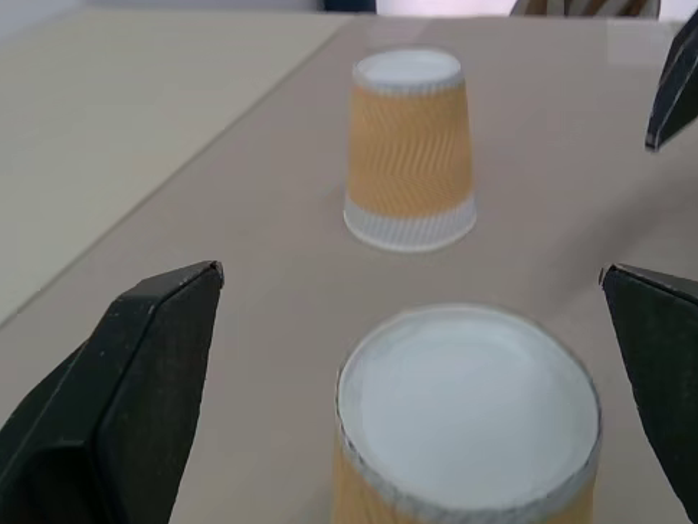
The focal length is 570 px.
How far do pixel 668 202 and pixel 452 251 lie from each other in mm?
124

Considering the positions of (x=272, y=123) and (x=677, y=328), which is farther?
(x=272, y=123)

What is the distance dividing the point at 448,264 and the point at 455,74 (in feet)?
0.285

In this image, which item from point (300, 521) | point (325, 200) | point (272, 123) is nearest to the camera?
point (300, 521)

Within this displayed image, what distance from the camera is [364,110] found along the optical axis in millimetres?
269

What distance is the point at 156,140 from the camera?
0.406 metres

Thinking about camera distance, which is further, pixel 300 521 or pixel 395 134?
pixel 395 134

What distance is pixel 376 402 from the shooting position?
0.117 metres

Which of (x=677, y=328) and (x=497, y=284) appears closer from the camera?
(x=677, y=328)

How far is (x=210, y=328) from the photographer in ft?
0.319

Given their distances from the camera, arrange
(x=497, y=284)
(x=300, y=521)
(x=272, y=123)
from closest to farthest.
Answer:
1. (x=300, y=521)
2. (x=497, y=284)
3. (x=272, y=123)

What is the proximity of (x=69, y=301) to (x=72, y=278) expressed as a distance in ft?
0.058

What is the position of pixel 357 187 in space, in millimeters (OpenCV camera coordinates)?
(4, -39, 295)

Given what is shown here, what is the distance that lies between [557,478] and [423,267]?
171 mm

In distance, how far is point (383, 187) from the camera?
280mm

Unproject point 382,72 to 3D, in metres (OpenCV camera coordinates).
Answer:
(0.015, -0.088, 0.262)

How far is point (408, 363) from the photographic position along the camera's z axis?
12.1cm

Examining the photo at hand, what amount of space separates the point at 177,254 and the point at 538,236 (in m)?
0.182

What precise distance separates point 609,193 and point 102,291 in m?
0.266

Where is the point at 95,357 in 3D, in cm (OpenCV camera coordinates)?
(-3.0, 1.1, 6.8)

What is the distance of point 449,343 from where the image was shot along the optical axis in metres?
0.122

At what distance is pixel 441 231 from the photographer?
0.927 ft

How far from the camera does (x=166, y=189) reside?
34.9 cm
